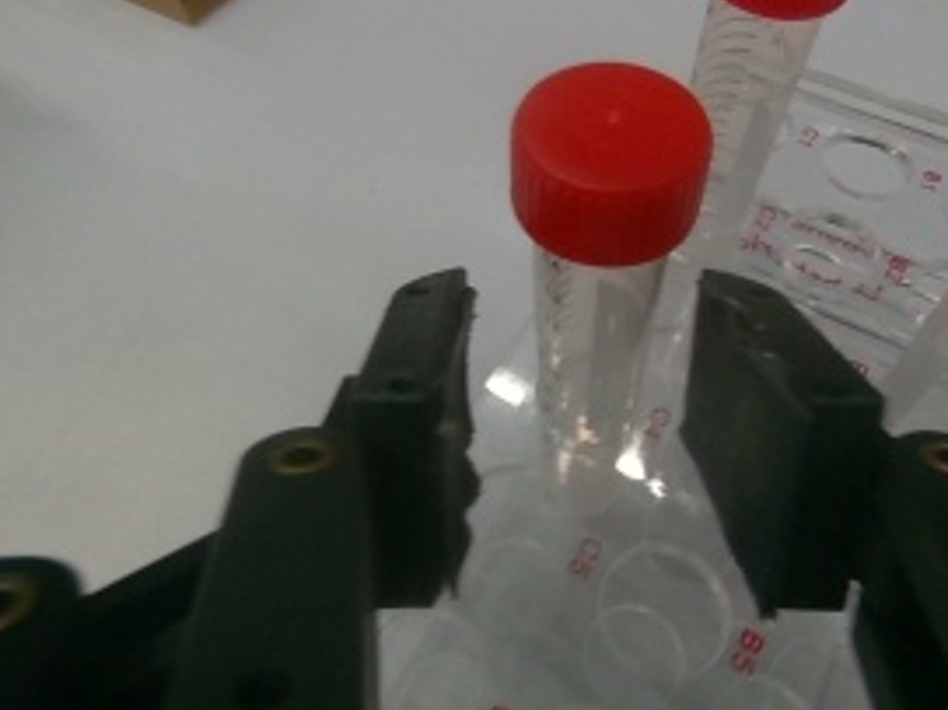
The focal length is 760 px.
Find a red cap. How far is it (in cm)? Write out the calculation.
Pixel: (613, 131)
Endpoints: (612, 64), (612, 264)
Size in pixels = 264 - 64 = 200 px
Real size: about 1.7 cm
Depth = focal length * real size / size in pixels = 760 * 1.7 / 200 = 6.5 cm
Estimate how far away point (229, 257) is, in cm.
22.9
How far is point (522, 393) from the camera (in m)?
0.20
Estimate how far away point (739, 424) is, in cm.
8.5
